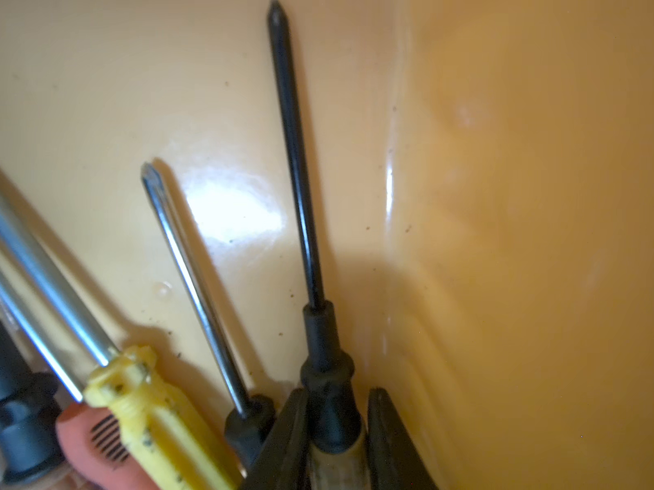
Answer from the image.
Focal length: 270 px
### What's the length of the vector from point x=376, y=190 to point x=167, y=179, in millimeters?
About 61mm apart.

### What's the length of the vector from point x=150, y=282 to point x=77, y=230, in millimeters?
About 25mm apart.

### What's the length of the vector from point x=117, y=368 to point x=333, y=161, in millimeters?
About 91mm apart.

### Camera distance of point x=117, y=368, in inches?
3.5in.

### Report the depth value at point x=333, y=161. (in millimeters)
The camera is 76mm from point x=333, y=161.

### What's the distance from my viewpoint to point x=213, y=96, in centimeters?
About 7.4cm from the camera.

